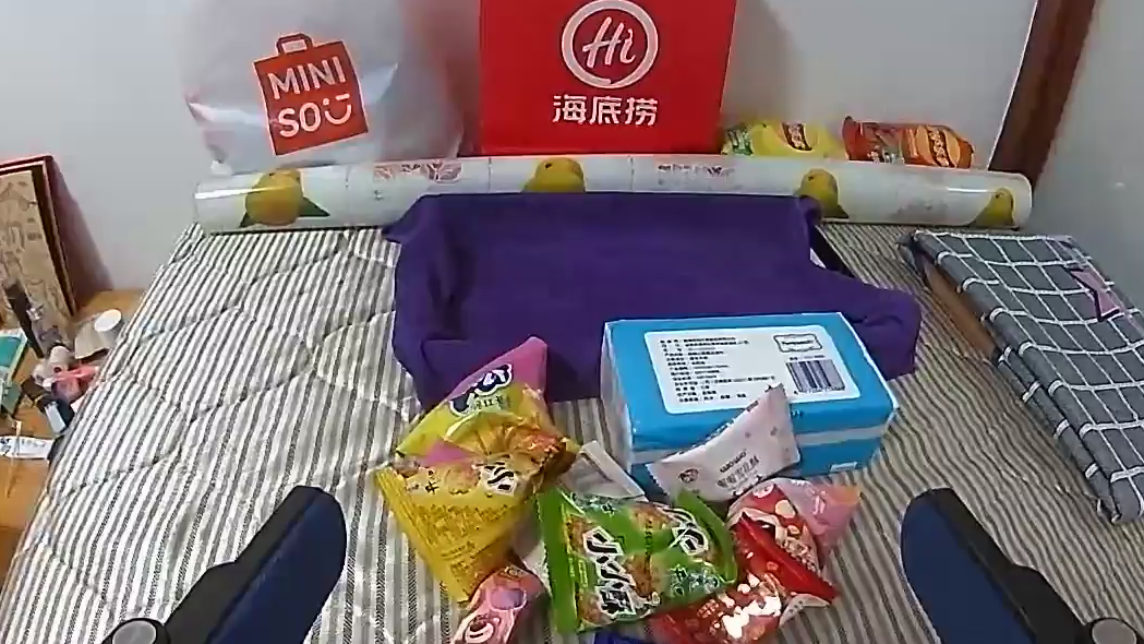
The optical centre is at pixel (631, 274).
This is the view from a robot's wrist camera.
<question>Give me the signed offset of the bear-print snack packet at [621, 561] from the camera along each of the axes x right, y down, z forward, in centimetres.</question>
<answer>(-0.1, 10.4, 25.5)</answer>
